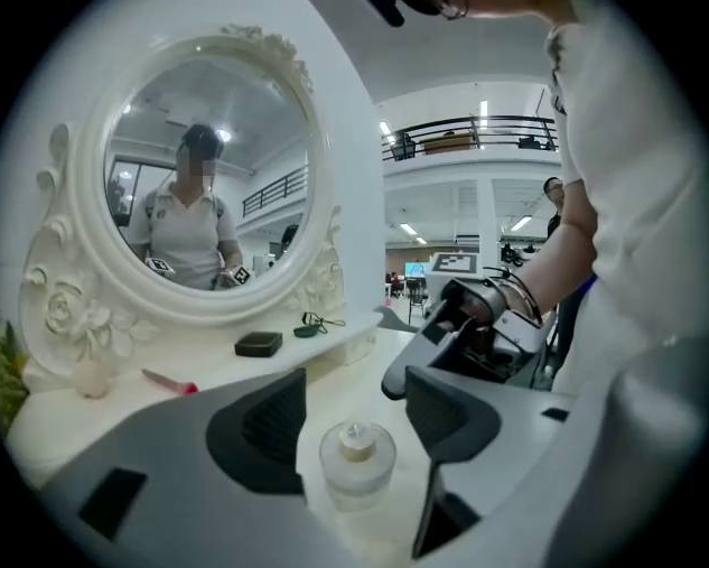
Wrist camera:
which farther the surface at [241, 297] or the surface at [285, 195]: The surface at [285, 195].
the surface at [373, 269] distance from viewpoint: 31.0 in.
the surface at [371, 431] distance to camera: 7.6 in.
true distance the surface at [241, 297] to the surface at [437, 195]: 136.1 in.
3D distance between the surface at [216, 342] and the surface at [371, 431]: 10.6 in.
